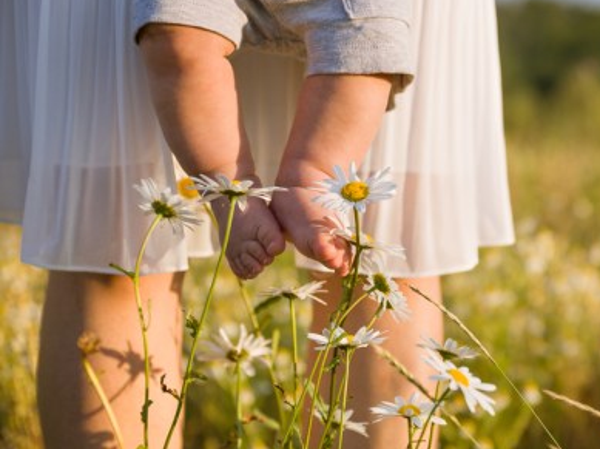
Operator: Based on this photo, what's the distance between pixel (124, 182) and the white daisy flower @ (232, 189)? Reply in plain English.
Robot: They're about 0.23m apart.
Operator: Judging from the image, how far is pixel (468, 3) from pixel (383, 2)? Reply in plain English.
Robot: Just about 0.17m.
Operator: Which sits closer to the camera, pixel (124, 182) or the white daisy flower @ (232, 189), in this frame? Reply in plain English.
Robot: The white daisy flower @ (232, 189) is in front.
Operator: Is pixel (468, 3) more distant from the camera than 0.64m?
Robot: Yes.
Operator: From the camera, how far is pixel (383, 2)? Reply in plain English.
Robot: It's about 1.28m away.
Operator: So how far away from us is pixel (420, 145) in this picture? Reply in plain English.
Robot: It's 1.40m away.
